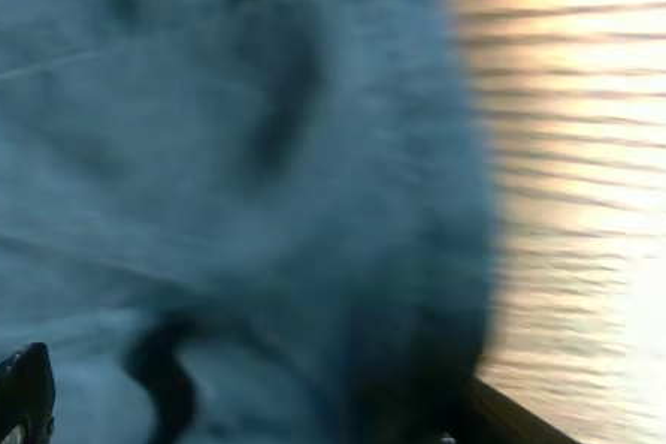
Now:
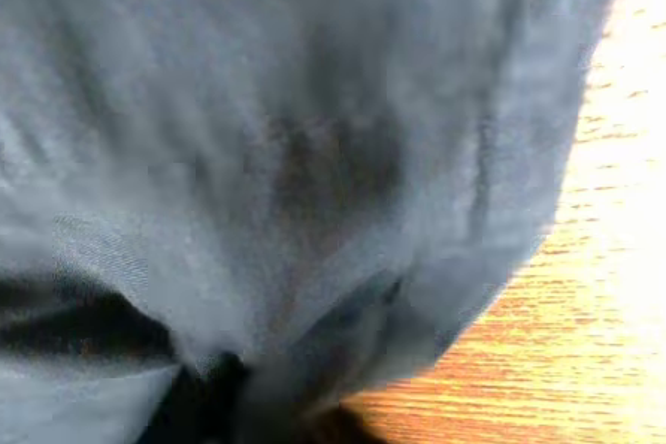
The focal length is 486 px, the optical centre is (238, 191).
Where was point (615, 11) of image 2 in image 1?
out of view
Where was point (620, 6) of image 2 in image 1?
out of view
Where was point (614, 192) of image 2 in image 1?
out of view
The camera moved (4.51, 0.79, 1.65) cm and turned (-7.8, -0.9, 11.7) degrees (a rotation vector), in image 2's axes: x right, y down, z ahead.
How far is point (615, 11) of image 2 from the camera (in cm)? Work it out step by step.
Match in image 1: out of view, so can't triangulate
Estimated depth ≈ 4.8 cm
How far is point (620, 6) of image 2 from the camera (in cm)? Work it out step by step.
Match in image 1: out of view, so can't triangulate
Estimated depth ≈ 4.8 cm
